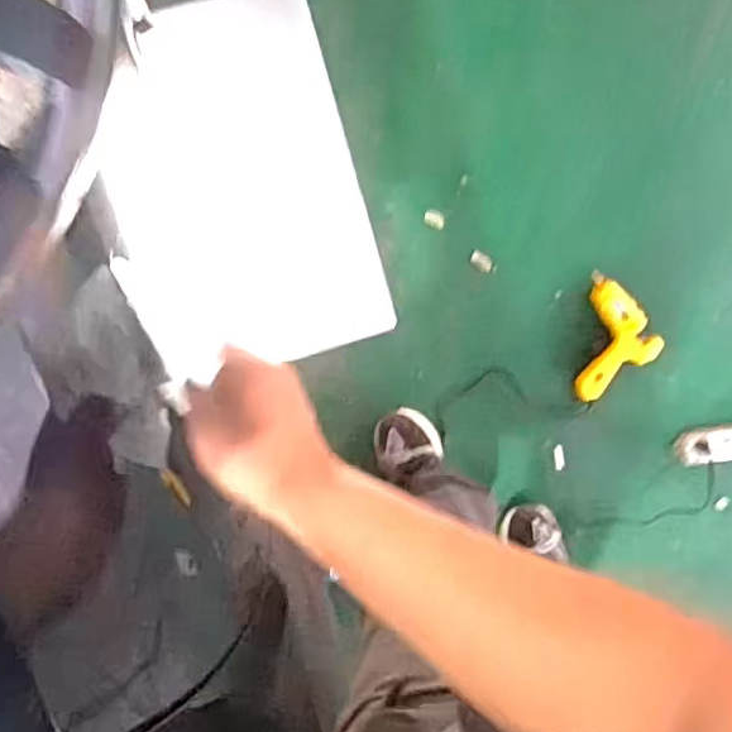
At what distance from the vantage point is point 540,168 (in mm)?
1170

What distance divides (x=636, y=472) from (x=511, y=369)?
28.2 centimetres

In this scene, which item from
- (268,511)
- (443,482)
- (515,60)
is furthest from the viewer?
(515,60)

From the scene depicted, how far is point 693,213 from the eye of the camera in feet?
4.119

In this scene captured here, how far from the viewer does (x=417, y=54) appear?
3.915 feet

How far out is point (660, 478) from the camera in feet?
4.028

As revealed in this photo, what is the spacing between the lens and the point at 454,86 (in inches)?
47.26

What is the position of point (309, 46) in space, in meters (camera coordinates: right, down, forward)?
(-0.062, -0.350, 0.777)

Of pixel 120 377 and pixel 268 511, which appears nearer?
pixel 268 511

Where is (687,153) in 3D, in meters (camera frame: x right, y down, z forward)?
(0.556, -0.368, 1.227)

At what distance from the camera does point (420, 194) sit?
1191mm

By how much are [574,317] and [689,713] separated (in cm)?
95.5

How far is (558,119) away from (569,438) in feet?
1.785

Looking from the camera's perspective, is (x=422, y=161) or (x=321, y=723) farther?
(x=422, y=161)

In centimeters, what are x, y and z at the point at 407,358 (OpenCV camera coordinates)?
(7.3, -1.3, 123.9)

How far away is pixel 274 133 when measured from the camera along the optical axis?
31.47 inches

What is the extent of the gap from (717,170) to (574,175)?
0.901 ft

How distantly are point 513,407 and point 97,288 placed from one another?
35.08 inches

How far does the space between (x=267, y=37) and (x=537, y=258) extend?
1.997 ft

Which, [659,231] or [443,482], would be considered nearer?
[443,482]

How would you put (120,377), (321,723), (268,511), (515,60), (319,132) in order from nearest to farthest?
(268,511) → (120,377) → (321,723) → (319,132) → (515,60)

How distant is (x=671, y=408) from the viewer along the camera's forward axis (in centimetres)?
127.4

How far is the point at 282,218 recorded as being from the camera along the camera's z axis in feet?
2.699
